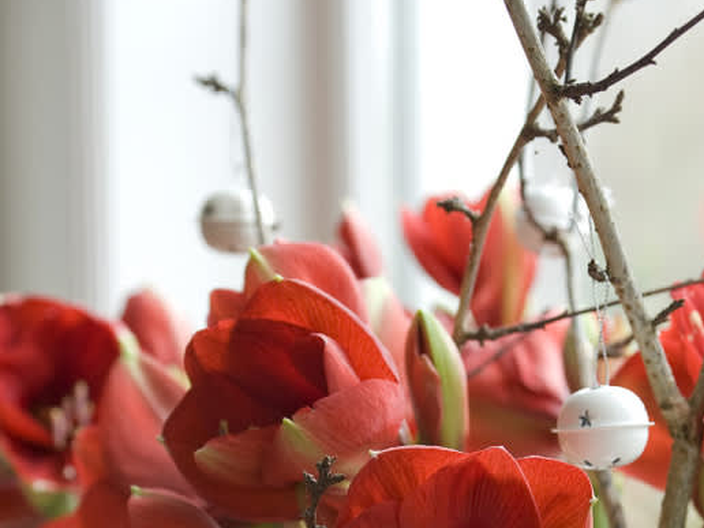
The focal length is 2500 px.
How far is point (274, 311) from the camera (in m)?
1.142
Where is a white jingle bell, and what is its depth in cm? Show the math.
Position in the image: (602, 427)
Edges: (555, 430), (650, 422)
Size in pixels = √((650 - 555)² + (430 - 422)²) = 95 px
Physical size ≈ 4.2 cm
Distance from the camera = focal length · physical size / size in pixels = 2500 · 4.2 / 95 = 110.5 cm
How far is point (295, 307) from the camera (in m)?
1.140
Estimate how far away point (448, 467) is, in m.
1.052
